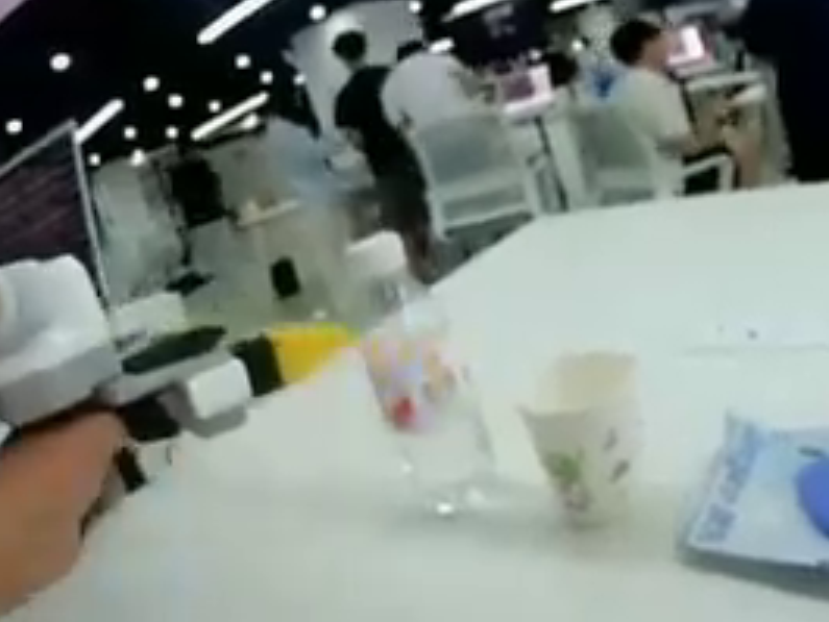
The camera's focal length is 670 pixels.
The paper cup, when compared with the white cap at <370, 257> in the photo, sits on the right.
Sliding the paper cup over to the white cap at <370, 257> would move it in the image in this vertical direction: up.
